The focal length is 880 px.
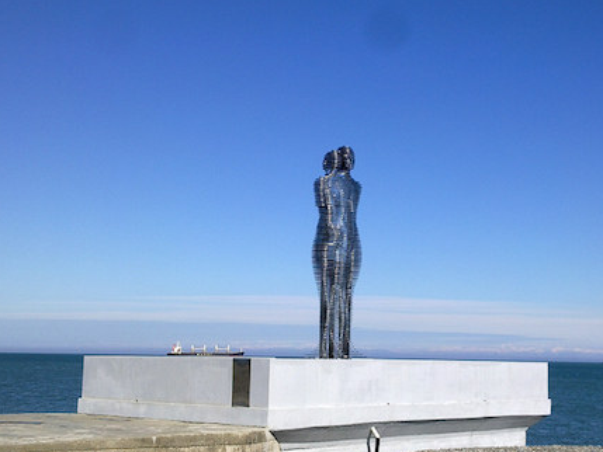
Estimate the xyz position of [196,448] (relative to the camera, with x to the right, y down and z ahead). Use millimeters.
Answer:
(-1308, 2783, 11023)

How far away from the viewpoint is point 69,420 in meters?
13.4

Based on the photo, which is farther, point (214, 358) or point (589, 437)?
point (589, 437)

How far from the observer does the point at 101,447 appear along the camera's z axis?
10.2 m

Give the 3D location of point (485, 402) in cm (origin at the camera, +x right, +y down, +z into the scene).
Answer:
(332, 318, 1560)

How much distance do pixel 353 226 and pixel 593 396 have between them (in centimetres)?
6356

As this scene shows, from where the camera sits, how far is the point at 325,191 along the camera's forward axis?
14948 mm

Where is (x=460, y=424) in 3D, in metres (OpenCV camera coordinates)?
(2.80, 3.51, 15.28)

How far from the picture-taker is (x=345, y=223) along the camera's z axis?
15091 mm

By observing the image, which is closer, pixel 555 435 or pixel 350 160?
pixel 350 160

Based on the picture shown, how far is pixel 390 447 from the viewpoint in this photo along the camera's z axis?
562 inches

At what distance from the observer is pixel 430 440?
1500cm

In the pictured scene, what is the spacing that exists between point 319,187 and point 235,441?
202 inches

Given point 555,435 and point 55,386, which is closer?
point 555,435

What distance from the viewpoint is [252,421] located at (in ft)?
40.2

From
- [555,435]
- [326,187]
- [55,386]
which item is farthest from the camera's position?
[55,386]

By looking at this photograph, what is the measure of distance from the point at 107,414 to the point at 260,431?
3828 mm

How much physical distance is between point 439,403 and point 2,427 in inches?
274

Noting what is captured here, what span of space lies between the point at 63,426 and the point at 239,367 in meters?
2.51

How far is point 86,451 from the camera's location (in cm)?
1009

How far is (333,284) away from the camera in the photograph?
49.2ft

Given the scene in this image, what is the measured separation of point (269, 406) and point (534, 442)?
2041 cm

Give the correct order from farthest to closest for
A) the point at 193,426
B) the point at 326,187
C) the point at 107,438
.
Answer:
the point at 326,187 → the point at 193,426 → the point at 107,438
